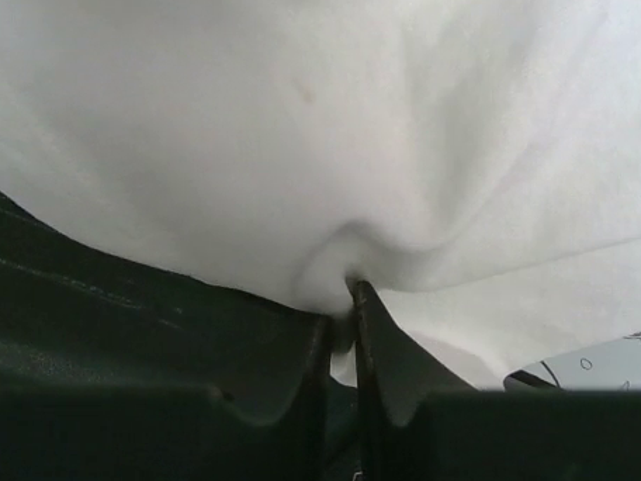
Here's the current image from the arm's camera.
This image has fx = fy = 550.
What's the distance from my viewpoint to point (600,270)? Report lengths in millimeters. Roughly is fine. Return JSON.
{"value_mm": 149}
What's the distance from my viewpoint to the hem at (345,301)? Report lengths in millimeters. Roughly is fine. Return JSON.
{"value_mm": 148}
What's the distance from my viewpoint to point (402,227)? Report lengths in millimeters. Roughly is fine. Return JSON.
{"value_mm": 130}
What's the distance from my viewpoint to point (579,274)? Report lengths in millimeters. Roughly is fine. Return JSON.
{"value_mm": 149}
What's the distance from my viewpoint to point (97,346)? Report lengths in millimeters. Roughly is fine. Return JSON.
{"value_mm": 159}
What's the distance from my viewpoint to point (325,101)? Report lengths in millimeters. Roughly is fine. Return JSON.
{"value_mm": 113}
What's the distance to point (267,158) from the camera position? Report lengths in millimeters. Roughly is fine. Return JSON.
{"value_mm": 119}
